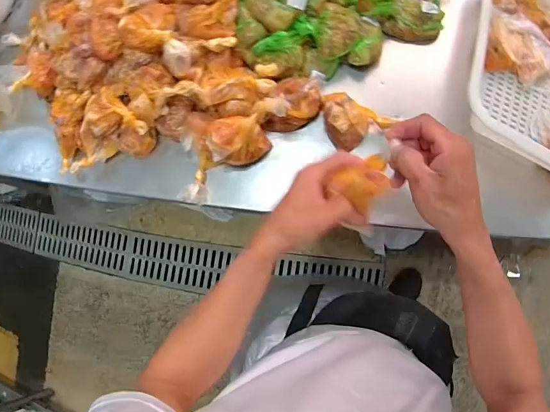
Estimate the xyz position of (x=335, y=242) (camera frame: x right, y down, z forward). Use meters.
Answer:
(0.227, 0.136, 1.457)

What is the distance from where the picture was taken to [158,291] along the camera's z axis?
1470 millimetres

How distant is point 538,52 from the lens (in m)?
0.545

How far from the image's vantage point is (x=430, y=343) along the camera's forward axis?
0.522 meters

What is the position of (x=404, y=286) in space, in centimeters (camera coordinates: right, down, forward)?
(46.3, 28.6, 131.9)

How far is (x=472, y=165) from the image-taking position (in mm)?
335

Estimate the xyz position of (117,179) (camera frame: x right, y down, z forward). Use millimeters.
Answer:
(-267, -43, 631)

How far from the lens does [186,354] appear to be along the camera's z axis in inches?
15.56

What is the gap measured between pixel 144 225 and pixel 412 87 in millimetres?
1230

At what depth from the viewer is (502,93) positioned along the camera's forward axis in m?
0.579

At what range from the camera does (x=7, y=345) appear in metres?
1.496

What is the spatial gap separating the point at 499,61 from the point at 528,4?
18.4 cm

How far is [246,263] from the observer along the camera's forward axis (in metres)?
0.408

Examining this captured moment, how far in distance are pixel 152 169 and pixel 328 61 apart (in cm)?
33.9

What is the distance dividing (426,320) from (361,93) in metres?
0.373

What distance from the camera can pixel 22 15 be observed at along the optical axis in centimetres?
73.7
